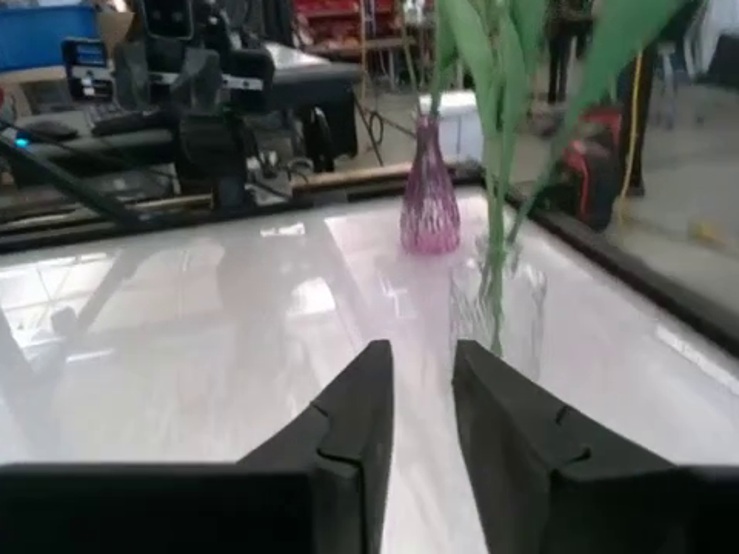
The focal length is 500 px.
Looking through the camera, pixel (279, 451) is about 0.061 m away.
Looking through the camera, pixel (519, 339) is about 0.327 m away.
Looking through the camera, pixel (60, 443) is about 0.345 m away.
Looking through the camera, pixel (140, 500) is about 0.035 m away.
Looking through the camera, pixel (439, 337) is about 0.425 m away.
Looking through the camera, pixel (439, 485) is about 0.287 m away.
